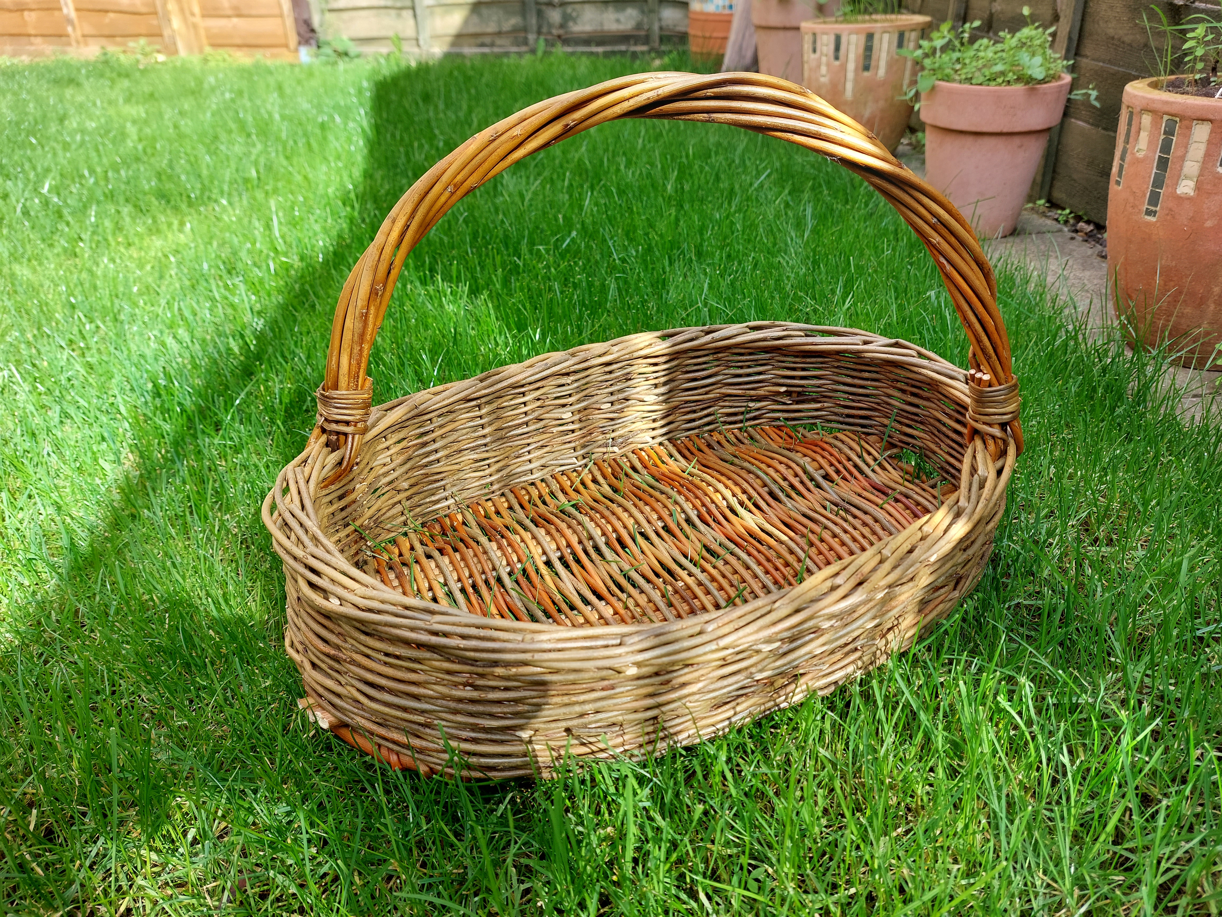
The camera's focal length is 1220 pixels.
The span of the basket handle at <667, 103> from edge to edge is 39.2 centimetres.
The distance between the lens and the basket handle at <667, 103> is 80.3 centimetres.
